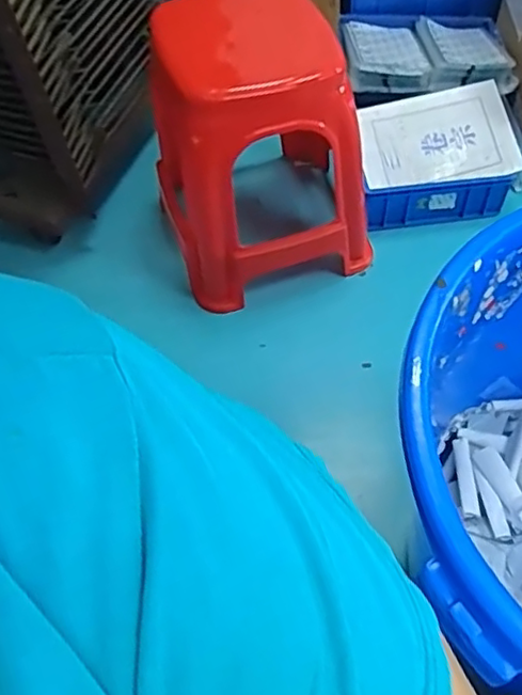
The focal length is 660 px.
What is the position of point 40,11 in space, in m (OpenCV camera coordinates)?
(-0.327, -0.521, 1.079)

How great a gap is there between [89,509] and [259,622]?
0.062 m

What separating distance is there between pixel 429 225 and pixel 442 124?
216 millimetres

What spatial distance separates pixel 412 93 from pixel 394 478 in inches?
31.90

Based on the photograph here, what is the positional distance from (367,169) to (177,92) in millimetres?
480

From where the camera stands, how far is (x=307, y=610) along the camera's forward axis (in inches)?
7.44

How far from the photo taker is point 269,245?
121.8cm

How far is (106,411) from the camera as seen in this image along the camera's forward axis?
0.150 m

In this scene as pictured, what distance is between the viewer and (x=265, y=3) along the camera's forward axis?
1.091 metres

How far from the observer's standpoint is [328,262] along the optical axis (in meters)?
1.315

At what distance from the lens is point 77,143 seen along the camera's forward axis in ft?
4.210

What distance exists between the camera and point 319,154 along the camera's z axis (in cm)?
154.8

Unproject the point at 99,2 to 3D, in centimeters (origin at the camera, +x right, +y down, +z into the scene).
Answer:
(-27.6, -62.3, 123.8)

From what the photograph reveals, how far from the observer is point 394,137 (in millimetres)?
1357

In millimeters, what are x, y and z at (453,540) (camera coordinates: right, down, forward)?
(158, 156, 519)

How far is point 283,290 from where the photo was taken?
4.420 feet
